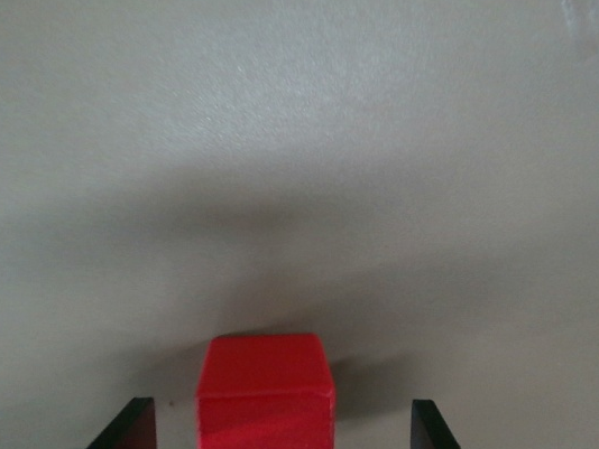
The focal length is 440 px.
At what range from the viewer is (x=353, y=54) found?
0.18 m

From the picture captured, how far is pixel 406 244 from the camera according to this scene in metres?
0.20

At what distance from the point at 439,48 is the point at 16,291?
0.674 ft

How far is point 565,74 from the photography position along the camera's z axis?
191 millimetres

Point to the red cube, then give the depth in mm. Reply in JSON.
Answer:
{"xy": [264, 433], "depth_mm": 152}

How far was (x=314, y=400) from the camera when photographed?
153mm

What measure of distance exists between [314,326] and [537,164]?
0.414 ft

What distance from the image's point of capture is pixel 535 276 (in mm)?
203

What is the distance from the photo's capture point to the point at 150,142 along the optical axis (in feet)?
0.59

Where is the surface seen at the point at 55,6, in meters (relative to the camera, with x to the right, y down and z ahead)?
(-0.092, -0.082, 0.170)

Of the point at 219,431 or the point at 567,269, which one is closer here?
the point at 219,431

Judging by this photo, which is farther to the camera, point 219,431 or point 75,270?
point 75,270

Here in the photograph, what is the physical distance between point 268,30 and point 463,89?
8.6 centimetres

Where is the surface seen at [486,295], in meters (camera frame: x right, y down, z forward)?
(0.089, 0.034, 0.203)

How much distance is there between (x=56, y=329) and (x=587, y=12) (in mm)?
267

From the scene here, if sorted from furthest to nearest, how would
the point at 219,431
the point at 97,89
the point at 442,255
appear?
the point at 442,255 → the point at 97,89 → the point at 219,431

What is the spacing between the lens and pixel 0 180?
0.18m

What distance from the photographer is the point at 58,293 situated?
18.6 cm
